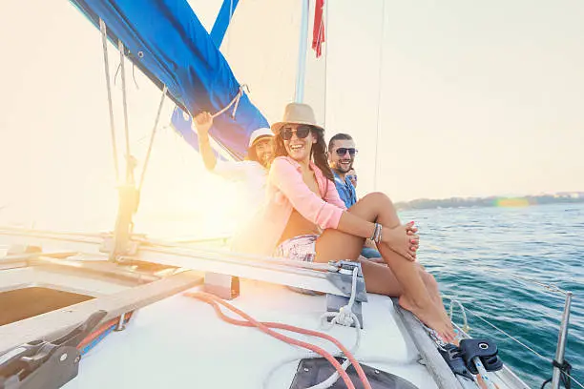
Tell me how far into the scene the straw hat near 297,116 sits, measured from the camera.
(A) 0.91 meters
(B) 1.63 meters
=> B
